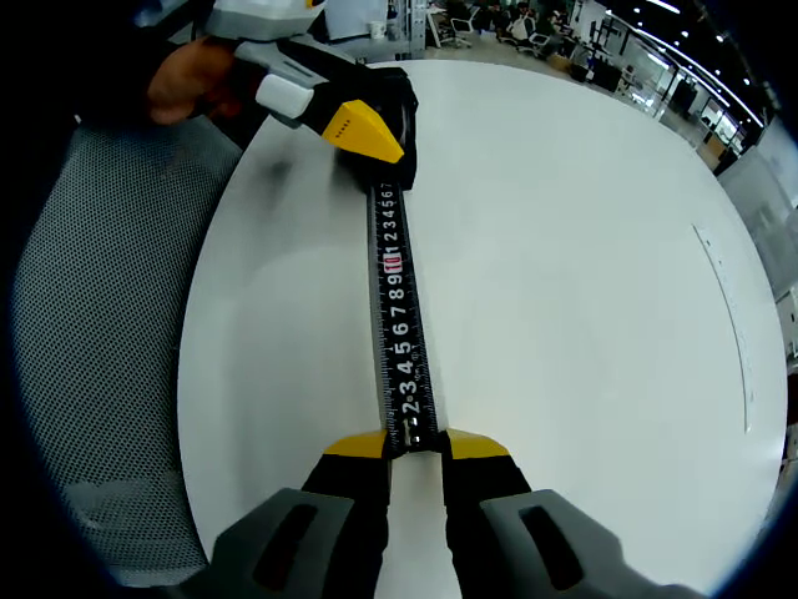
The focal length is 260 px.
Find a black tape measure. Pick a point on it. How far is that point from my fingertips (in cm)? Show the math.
Where the fingertips would meet: at (416, 428), depth ≈ 12.5 cm
Black tape measure: at (400, 350), depth ≈ 12.4 cm
Ahead = object depth − fingertip depth = 12.4 − 12.5 = -0.1 cm
Right of the fingertips ≈ -0.8 cm
Down from the fingertips ≈ -4.2 cm
Total distance = √(ahead² + right² + down²) = √((-0.1)² + (-0.8)² + (-4.2)²) = 4.3 cm
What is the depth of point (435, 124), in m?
0.230
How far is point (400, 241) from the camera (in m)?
0.148
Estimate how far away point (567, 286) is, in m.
0.156
